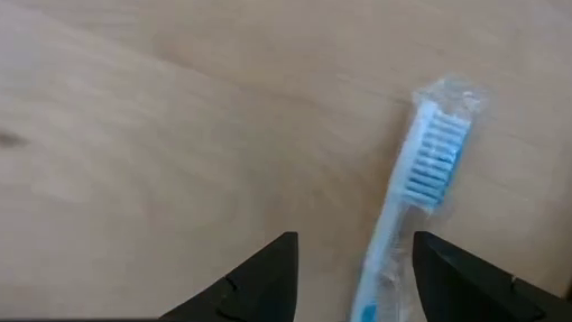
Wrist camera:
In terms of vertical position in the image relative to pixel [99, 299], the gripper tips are further up.
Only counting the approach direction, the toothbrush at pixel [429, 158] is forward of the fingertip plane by 2.1 cm.
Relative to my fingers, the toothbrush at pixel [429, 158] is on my right.
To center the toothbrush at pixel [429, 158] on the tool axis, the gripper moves 2.6 cm to the right and 2.1 cm up.
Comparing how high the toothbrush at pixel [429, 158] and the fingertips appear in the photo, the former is higher.
